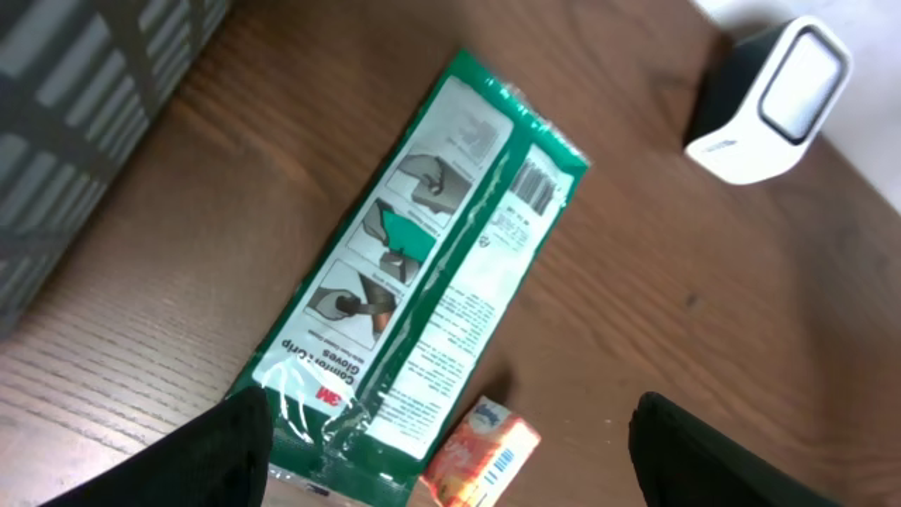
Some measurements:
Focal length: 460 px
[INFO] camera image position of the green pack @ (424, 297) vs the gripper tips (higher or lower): higher
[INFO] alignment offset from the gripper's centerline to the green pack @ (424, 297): left: 2.0 cm, down: 9.2 cm
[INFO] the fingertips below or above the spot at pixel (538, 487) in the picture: above
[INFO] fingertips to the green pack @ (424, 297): 21.8 cm
